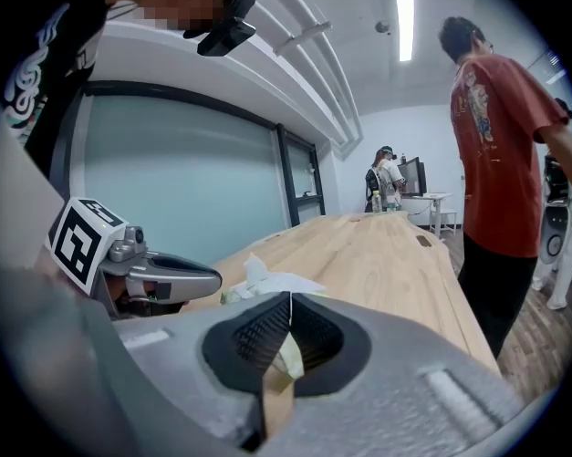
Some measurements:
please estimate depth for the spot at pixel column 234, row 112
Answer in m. The depth at the spot at pixel column 234, row 112 is 0.90 meters.
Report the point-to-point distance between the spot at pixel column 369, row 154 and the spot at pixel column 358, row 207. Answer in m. The vector from the spot at pixel column 369, row 154 to the spot at pixel column 358, row 207 has a length of 1.16 meters.
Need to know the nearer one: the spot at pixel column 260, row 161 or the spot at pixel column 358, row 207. Of the spot at pixel column 260, row 161 and the spot at pixel column 358, row 207, the lower depth value goes to the spot at pixel column 260, row 161.
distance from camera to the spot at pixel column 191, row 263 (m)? The camera is separated from the spot at pixel column 191, row 263 by 0.18 meters.
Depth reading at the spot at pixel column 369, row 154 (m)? Measured from the camera, the spot at pixel column 369, row 154 is 2.37 meters away.
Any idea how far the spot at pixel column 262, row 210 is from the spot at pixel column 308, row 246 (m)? The direct distance between the spot at pixel column 262, row 210 and the spot at pixel column 308, row 246 works out to 0.82 meters.
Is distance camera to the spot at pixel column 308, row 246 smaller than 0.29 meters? no
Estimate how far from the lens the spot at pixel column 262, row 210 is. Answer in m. The spot at pixel column 262, row 210 is at a depth of 1.25 meters.
